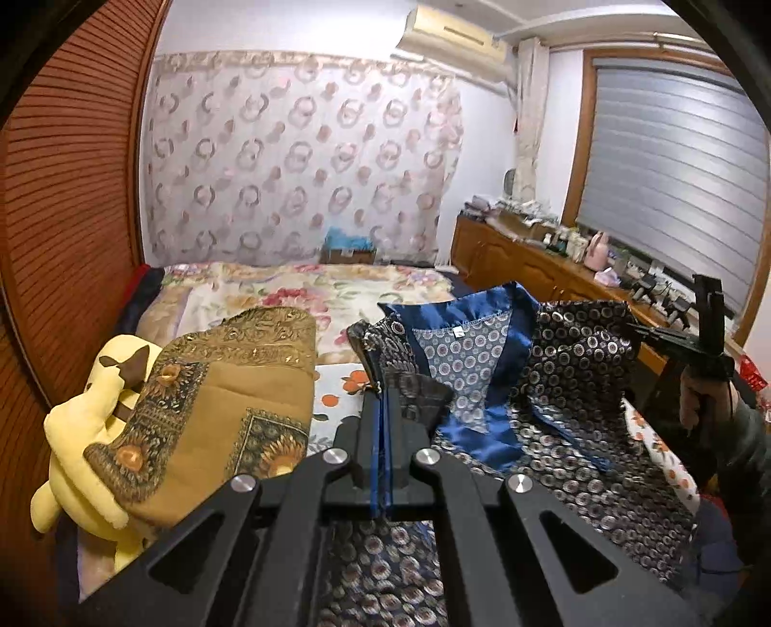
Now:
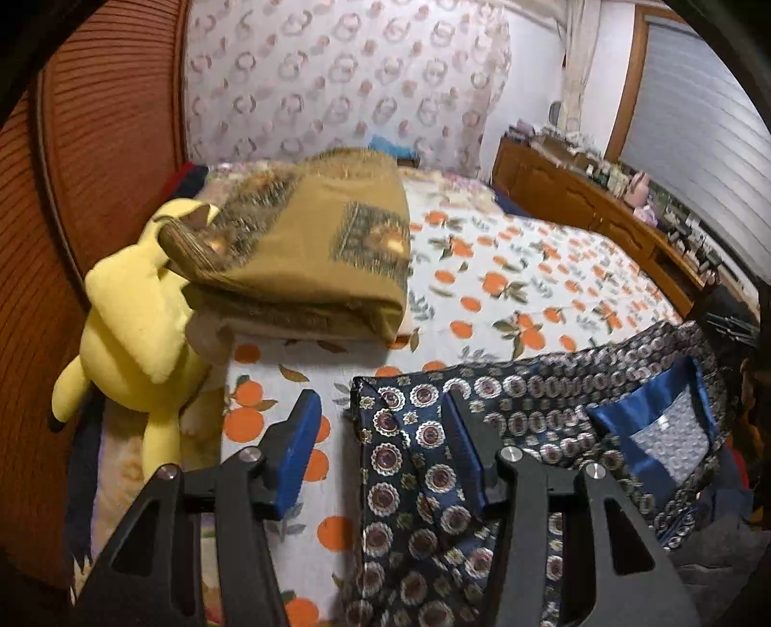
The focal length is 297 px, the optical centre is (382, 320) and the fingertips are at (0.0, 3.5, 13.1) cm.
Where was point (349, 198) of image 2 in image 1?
[247, 403]
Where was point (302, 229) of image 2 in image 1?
[202, 448]
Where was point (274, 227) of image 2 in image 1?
[179, 441]
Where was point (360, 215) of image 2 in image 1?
[253, 433]
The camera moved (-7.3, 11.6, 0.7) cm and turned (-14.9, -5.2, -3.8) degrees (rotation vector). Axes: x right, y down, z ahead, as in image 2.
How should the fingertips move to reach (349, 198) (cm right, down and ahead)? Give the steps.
Match in image 1: (247, 403)
Lens distortion: too large to triangulate
Estimated depth ≈ 26.0 cm
Right of the camera ≈ -3.1 cm
Down from the camera ≈ -11.4 cm
Offset = (right, down, depth) - fingertips = (-3.1, -11.4, 26.0) - (0.0, 3.5, 13.1) = (-3.1, -14.9, 12.9) cm
Between the fingers? no
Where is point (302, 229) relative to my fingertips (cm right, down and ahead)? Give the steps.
Match in image 1: (202, 448)
Lens distortion: too large to triangulate
Estimated depth ≈ 22.4 cm
Right of the camera ≈ -6.4 cm
Down from the camera ≈ -7.3 cm
Offset = (right, down, depth) - fingertips = (-6.4, -7.3, 22.4) - (0.0, 3.5, 13.1) = (-6.4, -10.8, 9.3) cm
Between the fingers? no
